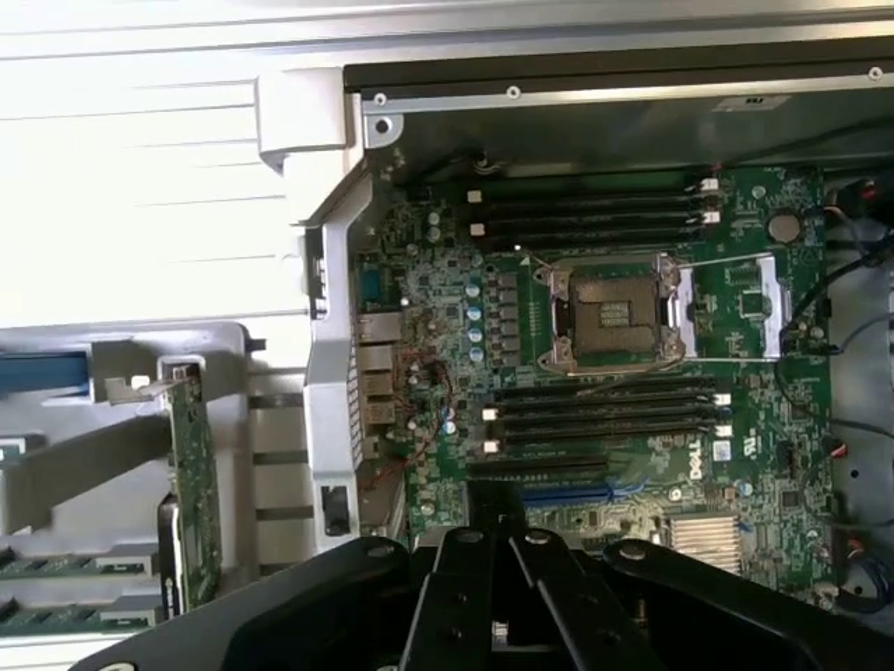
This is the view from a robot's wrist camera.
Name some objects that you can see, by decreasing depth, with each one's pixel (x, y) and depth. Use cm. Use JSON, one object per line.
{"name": "black cable", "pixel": [810, 473], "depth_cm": 36.8}
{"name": "silver heatsink", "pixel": [714, 540], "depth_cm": 36.2}
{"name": "green motherboard", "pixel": [606, 347], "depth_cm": 36.1}
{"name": "metal CPU socket", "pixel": [609, 315], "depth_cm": 36.1}
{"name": "green motherboard", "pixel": [63, 626], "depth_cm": 35.9}
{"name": "green motherboard", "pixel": [138, 565], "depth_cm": 35.4}
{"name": "green motherboard", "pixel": [194, 519], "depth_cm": 31.8}
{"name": "black cable", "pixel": [873, 123], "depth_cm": 27.7}

